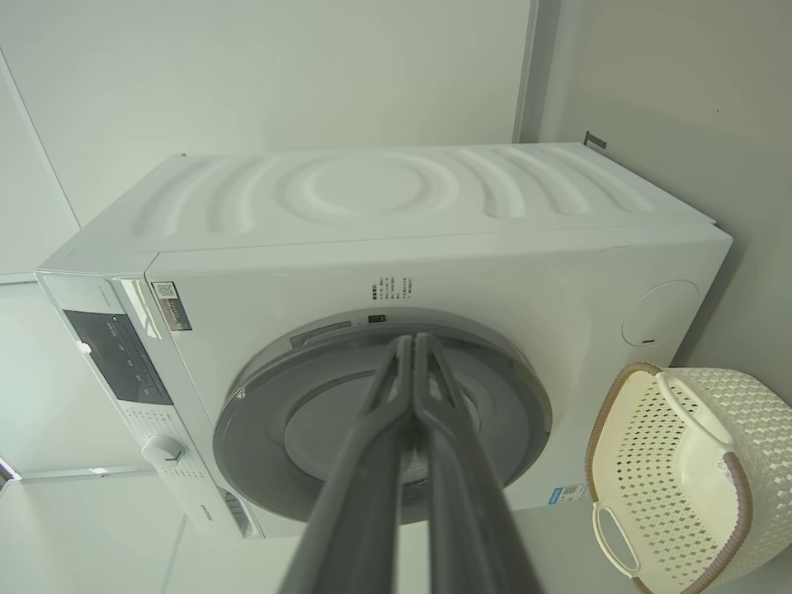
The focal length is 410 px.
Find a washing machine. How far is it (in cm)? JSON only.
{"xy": [238, 287], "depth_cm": 44.5}
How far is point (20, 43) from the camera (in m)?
0.786
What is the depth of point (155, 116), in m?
0.905
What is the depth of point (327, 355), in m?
0.454
